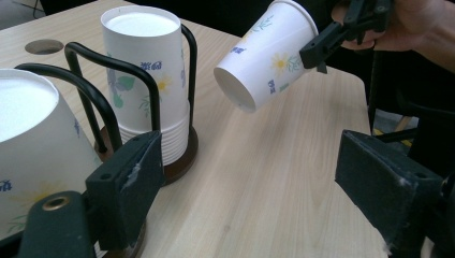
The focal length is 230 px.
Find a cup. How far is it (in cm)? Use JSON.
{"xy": [260, 67], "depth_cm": 19.0}
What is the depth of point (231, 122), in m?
0.314
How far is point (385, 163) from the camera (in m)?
0.070
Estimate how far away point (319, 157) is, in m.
0.298
